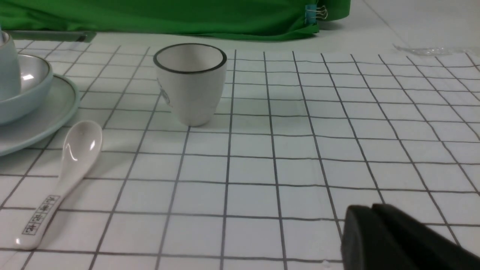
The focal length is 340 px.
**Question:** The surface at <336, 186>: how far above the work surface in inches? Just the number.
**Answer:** 0

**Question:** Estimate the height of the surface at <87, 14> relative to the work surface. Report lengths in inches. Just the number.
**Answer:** 1

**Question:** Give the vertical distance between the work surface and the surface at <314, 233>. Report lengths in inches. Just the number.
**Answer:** 0

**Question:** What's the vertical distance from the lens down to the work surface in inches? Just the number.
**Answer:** 9

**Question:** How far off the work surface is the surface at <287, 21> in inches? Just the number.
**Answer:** 1

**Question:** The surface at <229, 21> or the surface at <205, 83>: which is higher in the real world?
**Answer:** surface at <205, 83>

